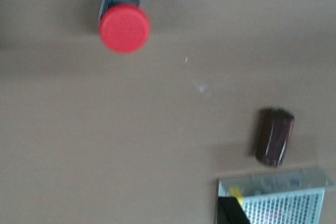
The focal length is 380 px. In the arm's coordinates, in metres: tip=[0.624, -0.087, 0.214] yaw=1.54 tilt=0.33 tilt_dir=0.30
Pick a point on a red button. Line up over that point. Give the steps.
Red button: at (125, 28)
Going straight down, the gripper lands at: (93, 38)
Error right in the image ≈ 0.024 m
Error up in the image ≈ 0.034 m
Image right, in the arm's axes = (cos(yaw), sin(yaw)) = (cos(1.54), sin(1.54)) = (0.031, 1.000)
Image up, in the arm's axes = (-sin(yaw), cos(yaw)) = (-1.000, 0.031)
Move = error right * image right + error up * image up = 0.024 * (0.031, 1.000) + 0.034 * (-1.000, 0.031) = (-0.033, 0.025) m
New position = tip + move = (0.624, -0.087) + (-0.033, 0.025) = (0.591, -0.062) m
Distance to move = sqrt((-0.033)^2 + 0.025^2) = 0.041 m
Lined up before moving (within 0.02 m)? 0.041 >= 0.02, so no
